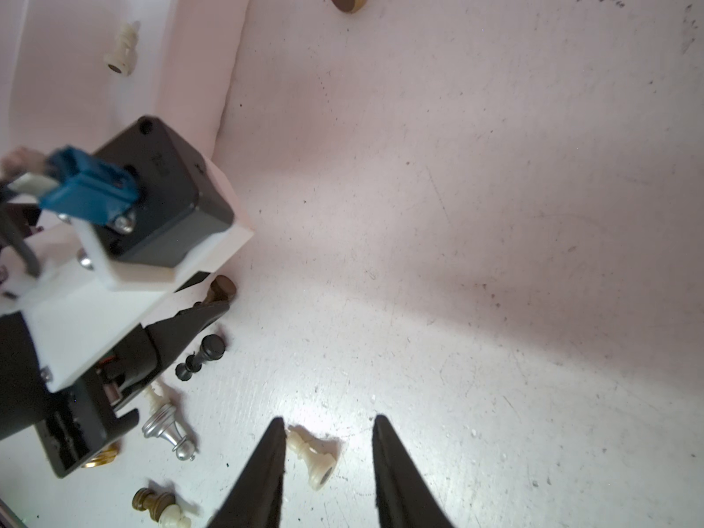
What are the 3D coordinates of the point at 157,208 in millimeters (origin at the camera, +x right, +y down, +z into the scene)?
(-59, -16, 85)

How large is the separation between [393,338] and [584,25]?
18.6 cm

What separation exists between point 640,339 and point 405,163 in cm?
14.2

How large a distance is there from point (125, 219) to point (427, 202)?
0.15 m

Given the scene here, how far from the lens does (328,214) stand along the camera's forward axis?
19.8 cm

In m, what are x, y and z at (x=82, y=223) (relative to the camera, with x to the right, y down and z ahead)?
(-0.079, -0.011, 0.080)

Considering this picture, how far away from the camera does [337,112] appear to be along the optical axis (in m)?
0.20

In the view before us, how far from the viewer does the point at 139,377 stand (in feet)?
0.45

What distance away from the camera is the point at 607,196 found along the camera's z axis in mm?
156

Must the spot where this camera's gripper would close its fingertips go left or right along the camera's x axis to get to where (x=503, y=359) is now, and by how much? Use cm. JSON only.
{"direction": "right", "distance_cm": 8.7}

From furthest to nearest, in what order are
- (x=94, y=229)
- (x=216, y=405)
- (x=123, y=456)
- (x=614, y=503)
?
1. (x=123, y=456)
2. (x=216, y=405)
3. (x=614, y=503)
4. (x=94, y=229)

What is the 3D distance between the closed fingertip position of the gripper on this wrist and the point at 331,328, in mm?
99

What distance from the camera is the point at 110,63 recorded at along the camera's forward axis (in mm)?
253

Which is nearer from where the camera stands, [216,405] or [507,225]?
[507,225]

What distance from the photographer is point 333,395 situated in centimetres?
19.1

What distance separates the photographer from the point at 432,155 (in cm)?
18.1

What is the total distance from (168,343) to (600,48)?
0.27 m

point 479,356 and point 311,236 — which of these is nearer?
point 479,356

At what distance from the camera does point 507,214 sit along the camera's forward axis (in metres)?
0.17

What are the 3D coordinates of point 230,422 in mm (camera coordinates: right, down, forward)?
(-90, 109, 212)

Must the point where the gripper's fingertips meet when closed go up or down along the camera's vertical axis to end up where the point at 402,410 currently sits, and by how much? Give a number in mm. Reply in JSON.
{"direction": "down", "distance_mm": 31}

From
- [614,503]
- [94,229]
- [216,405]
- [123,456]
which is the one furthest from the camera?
[123,456]

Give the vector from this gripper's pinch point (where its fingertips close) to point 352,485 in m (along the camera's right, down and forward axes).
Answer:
(0.006, 0.078, 0.090)

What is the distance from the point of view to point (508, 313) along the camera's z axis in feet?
0.54

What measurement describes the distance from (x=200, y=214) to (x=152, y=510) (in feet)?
0.81

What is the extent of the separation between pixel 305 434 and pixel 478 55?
0.24 m

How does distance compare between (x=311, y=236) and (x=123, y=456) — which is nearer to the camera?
(x=311, y=236)
